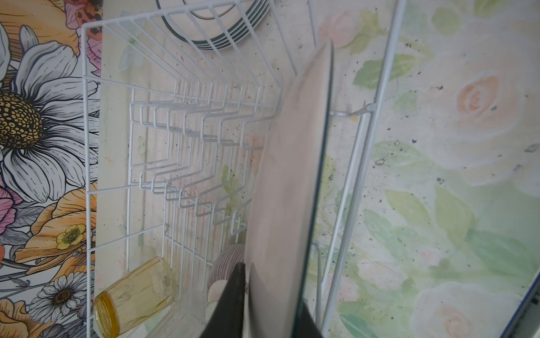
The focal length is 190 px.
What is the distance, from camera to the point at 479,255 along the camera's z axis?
0.607ft

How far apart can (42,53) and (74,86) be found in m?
0.07

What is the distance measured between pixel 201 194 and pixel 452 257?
309mm

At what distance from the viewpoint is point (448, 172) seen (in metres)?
0.19

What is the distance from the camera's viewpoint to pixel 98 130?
0.44 meters

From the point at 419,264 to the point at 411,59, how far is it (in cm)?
18.7

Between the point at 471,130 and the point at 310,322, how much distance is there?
0.21 meters

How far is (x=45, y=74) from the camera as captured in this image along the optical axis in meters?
0.36

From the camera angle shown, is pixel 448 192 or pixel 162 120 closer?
pixel 448 192

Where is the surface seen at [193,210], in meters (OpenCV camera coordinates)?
(-0.133, 0.067, 0.333)

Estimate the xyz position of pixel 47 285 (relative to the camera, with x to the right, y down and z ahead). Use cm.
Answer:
(-56.1, 27.4, 46.9)

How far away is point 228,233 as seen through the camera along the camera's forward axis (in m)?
0.30

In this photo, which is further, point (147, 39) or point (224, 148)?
point (147, 39)

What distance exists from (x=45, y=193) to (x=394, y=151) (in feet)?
2.18

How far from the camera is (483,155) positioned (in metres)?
0.17

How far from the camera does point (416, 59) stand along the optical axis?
0.18 m

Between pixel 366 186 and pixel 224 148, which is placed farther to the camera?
pixel 224 148

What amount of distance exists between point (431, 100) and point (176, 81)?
1.113 feet

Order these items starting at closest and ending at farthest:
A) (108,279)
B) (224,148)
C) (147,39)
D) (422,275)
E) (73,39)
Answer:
(422,275) → (224,148) → (147,39) → (73,39) → (108,279)

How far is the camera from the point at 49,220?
0.43 metres

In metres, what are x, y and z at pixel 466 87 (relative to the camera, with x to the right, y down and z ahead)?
(0.168, -0.065, 0.174)

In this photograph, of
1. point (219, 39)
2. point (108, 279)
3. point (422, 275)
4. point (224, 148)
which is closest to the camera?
point (422, 275)

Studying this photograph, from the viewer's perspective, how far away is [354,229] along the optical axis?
22.6 centimetres
